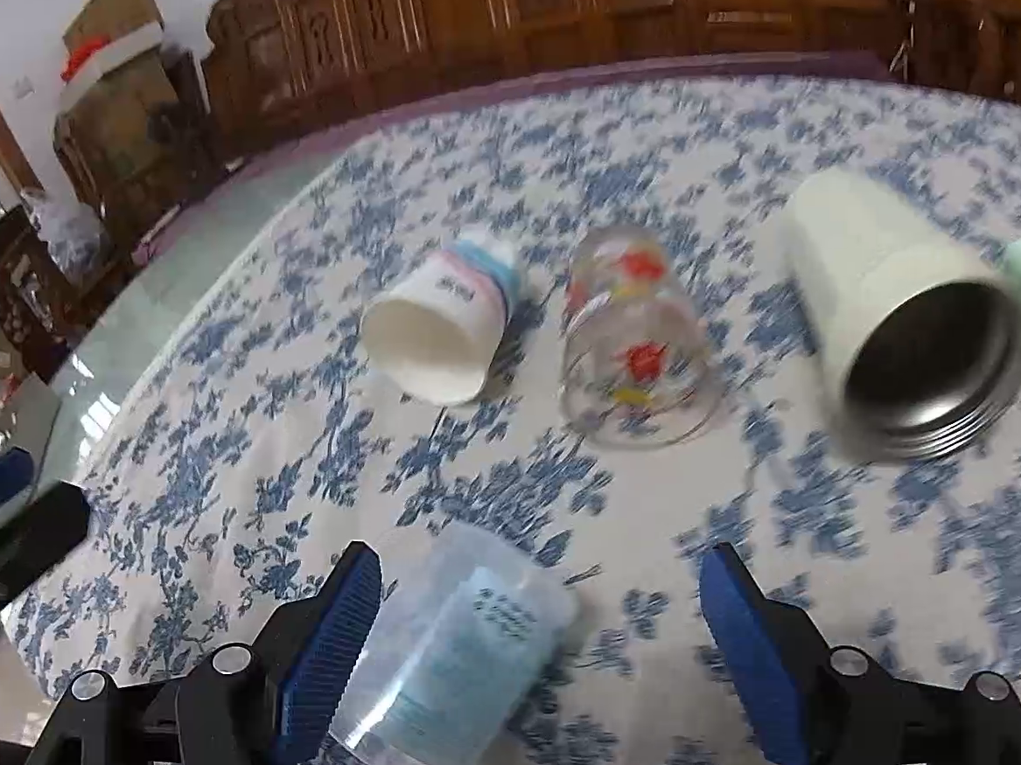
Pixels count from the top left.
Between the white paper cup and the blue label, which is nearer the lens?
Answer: blue label
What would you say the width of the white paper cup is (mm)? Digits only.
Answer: 63
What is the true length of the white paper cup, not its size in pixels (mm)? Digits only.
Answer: 101
